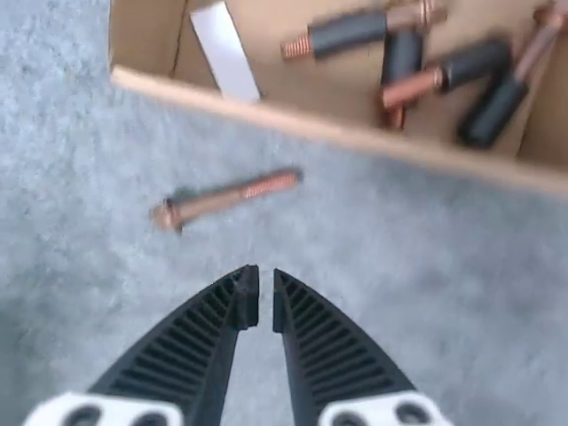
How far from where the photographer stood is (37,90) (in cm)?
20.0

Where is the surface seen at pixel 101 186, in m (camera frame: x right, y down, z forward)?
(-0.099, -0.014, 0.208)

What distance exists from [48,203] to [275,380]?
6.12 inches

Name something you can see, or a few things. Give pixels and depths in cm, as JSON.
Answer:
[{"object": "bolt", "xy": [226, 198], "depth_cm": 20.0}, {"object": "white strip", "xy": [223, 49], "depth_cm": 19.8}]

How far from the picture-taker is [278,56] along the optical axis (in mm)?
200

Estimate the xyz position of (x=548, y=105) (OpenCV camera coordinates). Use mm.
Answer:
(125, -53, 196)

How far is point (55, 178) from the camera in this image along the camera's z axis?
207mm

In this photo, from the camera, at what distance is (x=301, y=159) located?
0.208 m

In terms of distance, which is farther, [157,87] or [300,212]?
[300,212]

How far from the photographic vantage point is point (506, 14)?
7.87 inches

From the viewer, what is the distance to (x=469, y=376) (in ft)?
0.754

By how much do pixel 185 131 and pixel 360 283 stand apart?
0.123m

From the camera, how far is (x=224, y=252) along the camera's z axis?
0.215m

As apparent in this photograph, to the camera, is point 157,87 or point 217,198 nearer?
point 157,87

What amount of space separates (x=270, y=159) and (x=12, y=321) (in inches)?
6.59

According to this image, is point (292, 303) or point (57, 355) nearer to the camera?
point (292, 303)

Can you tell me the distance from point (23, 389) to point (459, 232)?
0.259 m

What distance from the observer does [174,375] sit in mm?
85
